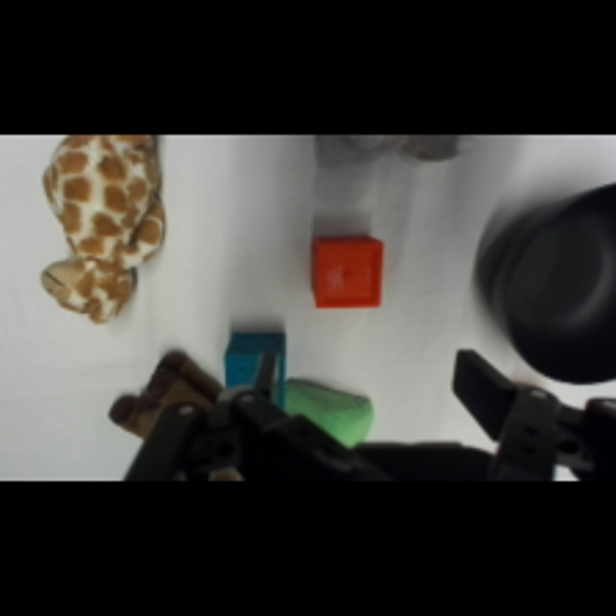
Prompt: Tell me if the spot at [584, 361] is beyond 17 inches from the camera. Answer yes or no.
Response: No.

Prompt: Tell me if the spot at [169, 444] is beyond 1.5 inches from the camera. Answer yes or no.
Response: Yes.

Prompt: Tell me if the spot at [262, 375] is beyond 2 inches from the camera. Answer yes or no.
Response: Yes.

